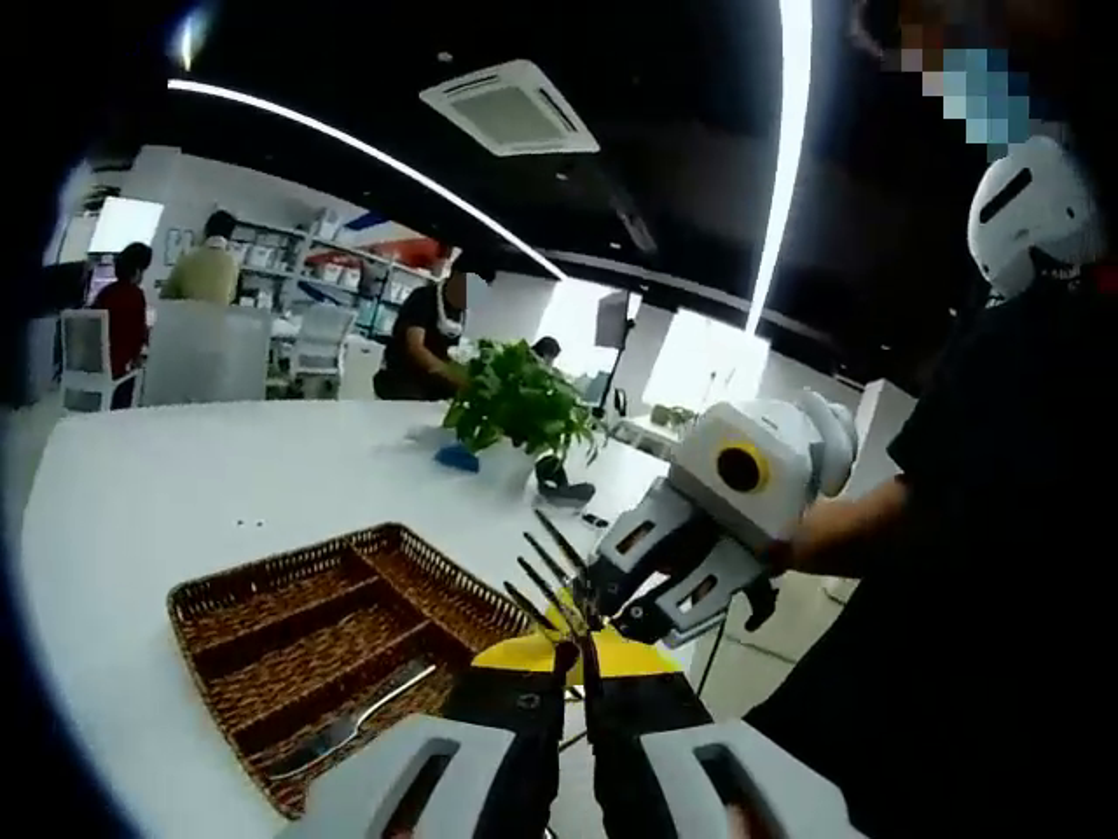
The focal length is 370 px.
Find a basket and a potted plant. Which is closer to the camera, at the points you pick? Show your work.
Basket: at (292, 637), depth: about 23.9 cm
Potted plant: at (517, 411), depth: about 78.8 cm
Depths: 23.9 < 78.8
Answer: basket
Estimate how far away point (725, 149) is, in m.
1.81
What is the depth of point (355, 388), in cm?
220.6
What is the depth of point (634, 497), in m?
1.06
